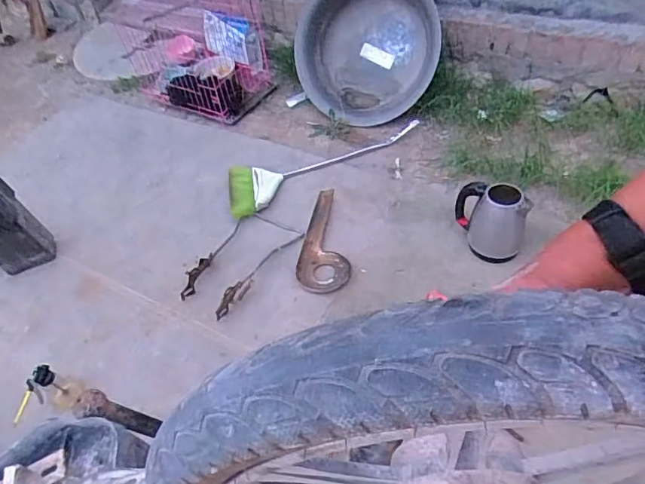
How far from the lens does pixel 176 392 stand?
1.28m

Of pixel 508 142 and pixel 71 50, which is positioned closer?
pixel 508 142

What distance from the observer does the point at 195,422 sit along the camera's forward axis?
0.22 meters

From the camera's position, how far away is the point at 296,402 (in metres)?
0.19

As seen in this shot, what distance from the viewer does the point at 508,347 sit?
17.4 centimetres

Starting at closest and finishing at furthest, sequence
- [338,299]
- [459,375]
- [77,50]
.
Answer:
1. [459,375]
2. [338,299]
3. [77,50]

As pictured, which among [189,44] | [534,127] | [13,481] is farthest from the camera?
[189,44]

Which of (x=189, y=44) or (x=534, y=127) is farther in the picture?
(x=189, y=44)

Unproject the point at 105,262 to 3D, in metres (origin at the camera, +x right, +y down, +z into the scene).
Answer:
(-0.719, 0.069, 1.605)

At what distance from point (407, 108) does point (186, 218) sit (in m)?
0.93

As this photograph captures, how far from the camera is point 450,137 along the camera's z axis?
1.81m

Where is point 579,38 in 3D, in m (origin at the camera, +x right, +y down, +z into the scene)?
(0.834, -0.660, 1.572)

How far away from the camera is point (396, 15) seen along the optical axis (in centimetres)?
191.3

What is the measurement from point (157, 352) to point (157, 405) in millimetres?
155

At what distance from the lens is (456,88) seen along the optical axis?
1841 millimetres

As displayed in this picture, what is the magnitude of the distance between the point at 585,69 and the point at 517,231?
0.70 metres

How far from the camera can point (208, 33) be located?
2210mm

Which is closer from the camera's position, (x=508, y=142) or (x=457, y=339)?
(x=457, y=339)

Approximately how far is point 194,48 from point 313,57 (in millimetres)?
550

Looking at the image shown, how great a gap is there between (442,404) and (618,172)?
1.48 metres

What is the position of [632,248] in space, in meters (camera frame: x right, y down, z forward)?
(0.203, 0.004, 0.318)

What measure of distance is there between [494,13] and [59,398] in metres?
1.80

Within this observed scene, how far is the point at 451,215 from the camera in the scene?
1.56m
